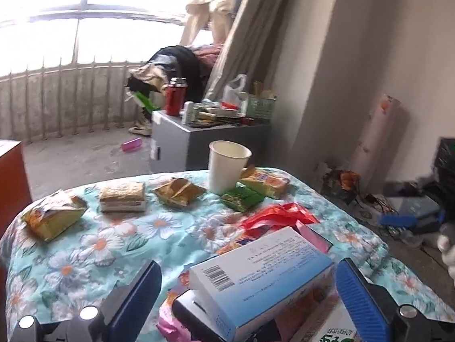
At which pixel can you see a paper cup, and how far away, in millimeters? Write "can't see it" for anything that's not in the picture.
(227, 165), 406 mm
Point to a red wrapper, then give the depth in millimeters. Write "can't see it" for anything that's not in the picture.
(280, 217), 330 mm
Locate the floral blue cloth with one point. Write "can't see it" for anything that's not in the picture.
(96, 248)
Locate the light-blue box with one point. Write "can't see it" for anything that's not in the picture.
(260, 280)
